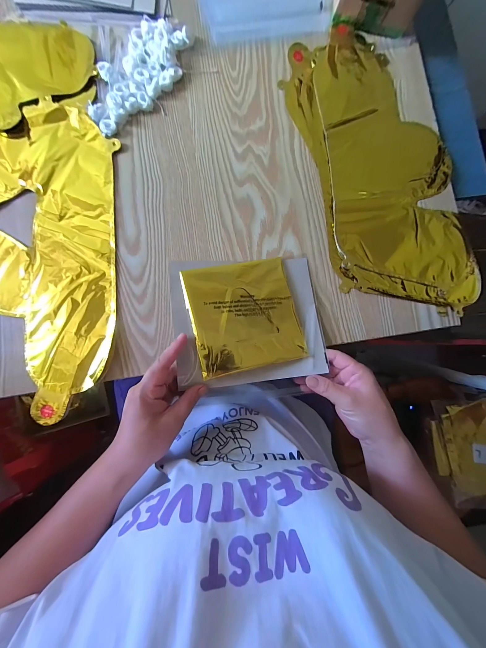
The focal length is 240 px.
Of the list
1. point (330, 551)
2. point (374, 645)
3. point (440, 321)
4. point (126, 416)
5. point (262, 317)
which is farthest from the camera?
point (440, 321)

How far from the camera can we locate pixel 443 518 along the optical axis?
267mm

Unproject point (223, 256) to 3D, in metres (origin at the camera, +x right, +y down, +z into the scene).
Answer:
(-0.028, -0.096, 0.345)

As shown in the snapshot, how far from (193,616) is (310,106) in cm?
58.2

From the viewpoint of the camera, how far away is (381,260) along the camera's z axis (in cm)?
36.4

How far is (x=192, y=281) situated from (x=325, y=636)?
1.015 feet

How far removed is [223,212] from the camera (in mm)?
351

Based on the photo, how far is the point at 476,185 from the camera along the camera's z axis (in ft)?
1.412

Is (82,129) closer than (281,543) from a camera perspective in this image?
No

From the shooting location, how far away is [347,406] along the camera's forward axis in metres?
0.286

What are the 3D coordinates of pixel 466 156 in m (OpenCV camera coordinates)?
(0.407, -0.305, 0.444)

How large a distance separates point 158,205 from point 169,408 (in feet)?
0.899

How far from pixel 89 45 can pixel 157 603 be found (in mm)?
630

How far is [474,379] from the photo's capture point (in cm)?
66.6

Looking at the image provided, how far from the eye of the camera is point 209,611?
0.143m

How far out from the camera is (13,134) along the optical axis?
0.332m

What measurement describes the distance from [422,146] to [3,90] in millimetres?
617

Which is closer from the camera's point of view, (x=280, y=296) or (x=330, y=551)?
(x=330, y=551)

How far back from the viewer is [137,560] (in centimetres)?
16.7

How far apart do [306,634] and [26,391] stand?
36.4 cm

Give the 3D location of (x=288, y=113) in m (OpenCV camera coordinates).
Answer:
(0.071, -0.327, 0.379)

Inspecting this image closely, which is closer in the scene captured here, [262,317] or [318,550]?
[318,550]

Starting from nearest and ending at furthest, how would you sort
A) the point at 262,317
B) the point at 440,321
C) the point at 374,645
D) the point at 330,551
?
the point at 374,645 < the point at 330,551 < the point at 262,317 < the point at 440,321
